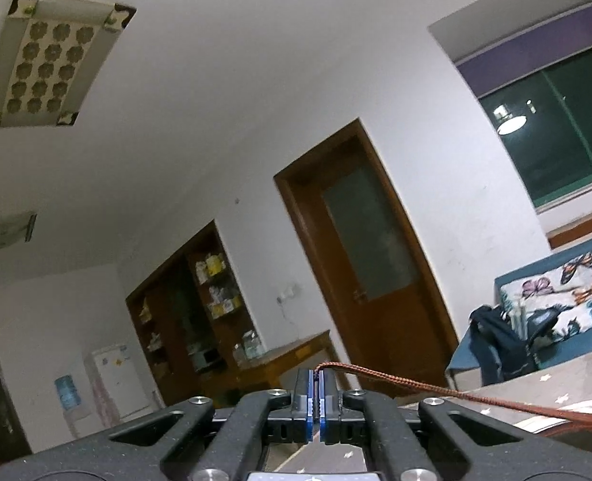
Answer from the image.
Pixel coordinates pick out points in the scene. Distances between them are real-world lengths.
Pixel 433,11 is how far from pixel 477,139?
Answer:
approx. 1.02 m
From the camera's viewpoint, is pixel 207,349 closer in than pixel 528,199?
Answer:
nope
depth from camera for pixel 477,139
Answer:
approx. 1.95 m
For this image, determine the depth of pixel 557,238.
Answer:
approx. 1.81 m
